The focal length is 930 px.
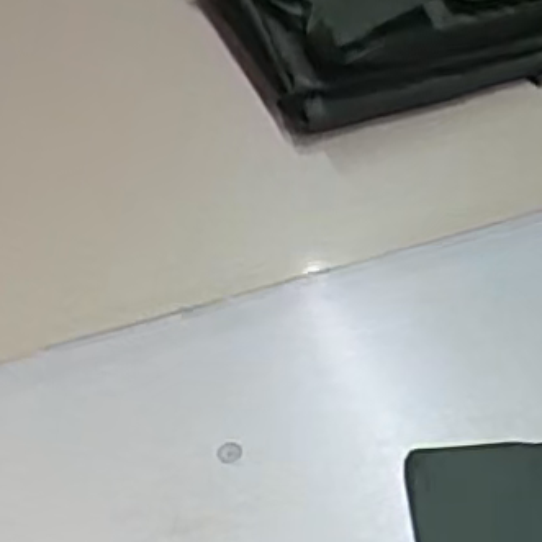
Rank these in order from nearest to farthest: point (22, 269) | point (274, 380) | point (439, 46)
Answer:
point (274, 380) < point (439, 46) < point (22, 269)

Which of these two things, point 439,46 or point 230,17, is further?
point 230,17

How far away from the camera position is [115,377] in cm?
58.0

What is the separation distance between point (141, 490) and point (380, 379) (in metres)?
0.156

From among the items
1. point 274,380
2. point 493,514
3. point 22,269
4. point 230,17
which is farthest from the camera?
point 22,269

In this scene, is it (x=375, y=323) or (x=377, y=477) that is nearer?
(x=377, y=477)

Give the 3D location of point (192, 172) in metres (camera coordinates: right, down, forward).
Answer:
(-0.106, -0.132, 1.256)

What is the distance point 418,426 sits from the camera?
53.1cm

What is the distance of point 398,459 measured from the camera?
51.7cm

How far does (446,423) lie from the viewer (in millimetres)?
531

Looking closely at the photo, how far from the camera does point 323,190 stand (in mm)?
1149

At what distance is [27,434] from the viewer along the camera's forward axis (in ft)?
1.823

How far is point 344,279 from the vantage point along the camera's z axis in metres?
0.619

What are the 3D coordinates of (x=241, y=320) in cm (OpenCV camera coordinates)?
(-1.9, 3.2, 60.9)

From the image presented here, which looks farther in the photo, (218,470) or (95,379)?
(95,379)

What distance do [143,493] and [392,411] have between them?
15.1cm

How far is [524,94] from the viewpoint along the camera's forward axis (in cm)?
79.6

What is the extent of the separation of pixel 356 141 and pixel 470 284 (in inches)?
7.40

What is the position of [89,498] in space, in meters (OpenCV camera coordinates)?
(-0.103, 0.129, 0.521)

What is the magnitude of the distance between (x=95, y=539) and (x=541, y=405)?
10.47 inches

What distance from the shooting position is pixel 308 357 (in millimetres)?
576

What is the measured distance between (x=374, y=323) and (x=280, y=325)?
0.061 meters

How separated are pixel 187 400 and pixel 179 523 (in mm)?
86
